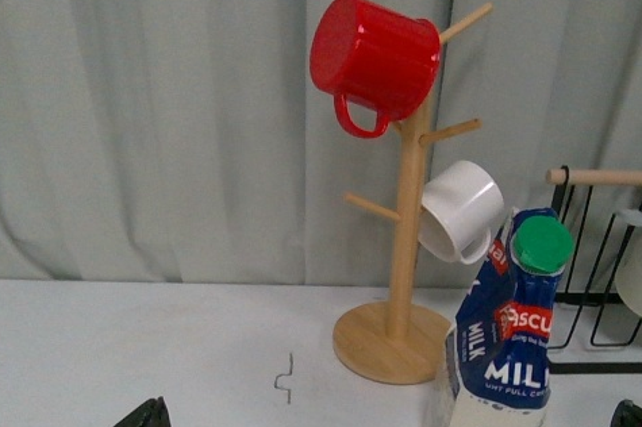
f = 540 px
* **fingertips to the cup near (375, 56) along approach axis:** 30.8 centimetres
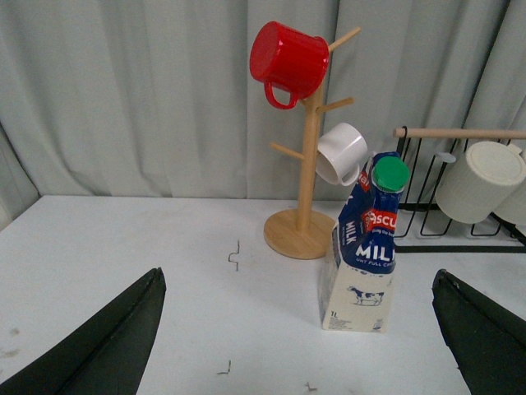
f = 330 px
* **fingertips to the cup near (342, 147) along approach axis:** 36.5 centimetres
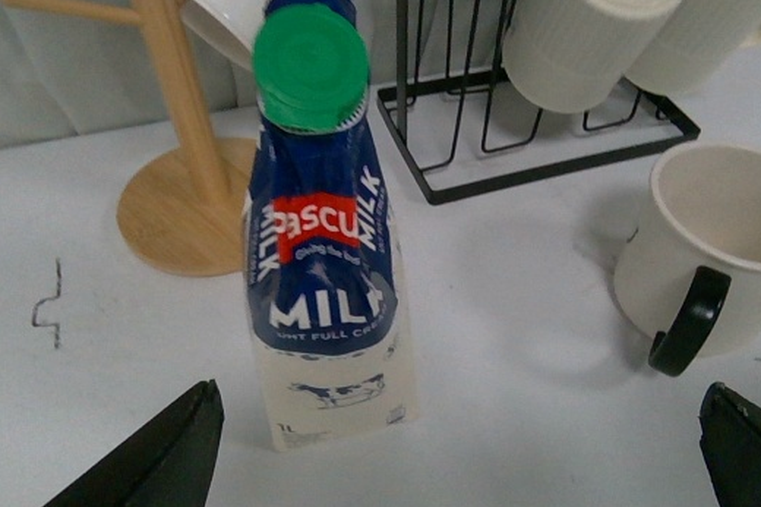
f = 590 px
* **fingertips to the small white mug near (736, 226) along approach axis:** 23.2 centimetres
